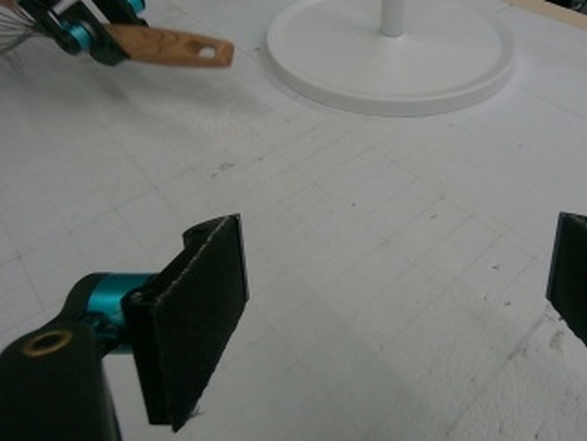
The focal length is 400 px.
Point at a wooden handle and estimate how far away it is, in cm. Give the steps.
Location: (160, 46)
Opposite edges: (116, 41), (231, 55)
Span in pixels = sqrt((231 - 116)**2 + (55 - 41)**2) = 116 px
True span ~ 7.6 cm
Distance = focal length * true span / span in pixels = 400 * 7.6 / 116 = 26.2 cm
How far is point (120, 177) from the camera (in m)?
0.24
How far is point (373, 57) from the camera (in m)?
0.31
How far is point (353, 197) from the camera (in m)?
0.23
